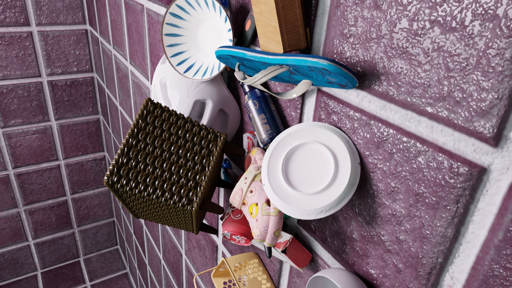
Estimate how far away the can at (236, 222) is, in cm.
76.7
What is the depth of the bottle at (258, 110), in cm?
71.8
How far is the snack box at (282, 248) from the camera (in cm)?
80.8
